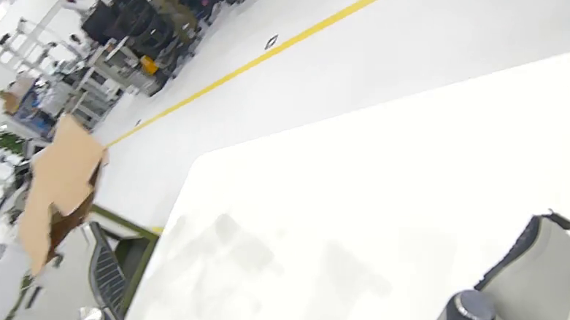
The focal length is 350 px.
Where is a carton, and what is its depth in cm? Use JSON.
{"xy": [60, 189], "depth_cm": 39.7}
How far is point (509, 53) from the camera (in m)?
1.108
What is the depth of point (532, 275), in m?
0.077
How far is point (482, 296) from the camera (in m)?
0.078
